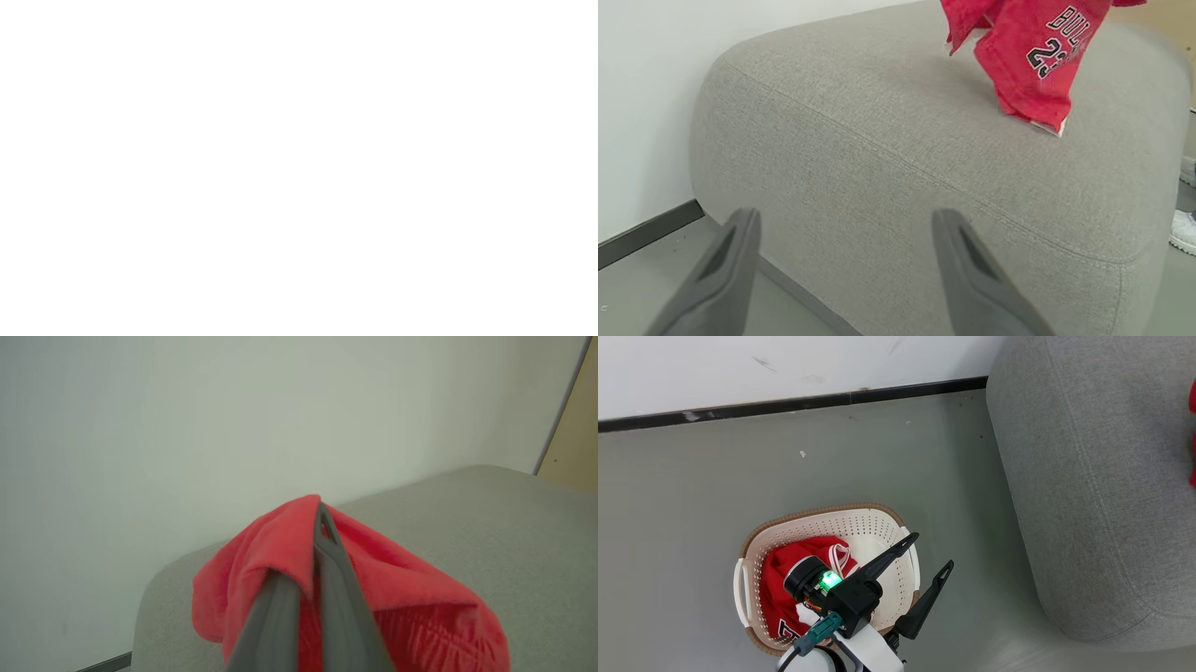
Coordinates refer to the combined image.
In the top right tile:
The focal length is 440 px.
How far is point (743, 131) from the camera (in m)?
0.501
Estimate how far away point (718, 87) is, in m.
0.524
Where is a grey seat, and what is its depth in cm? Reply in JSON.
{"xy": [909, 145], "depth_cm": 41.5}
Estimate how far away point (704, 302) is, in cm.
7.8
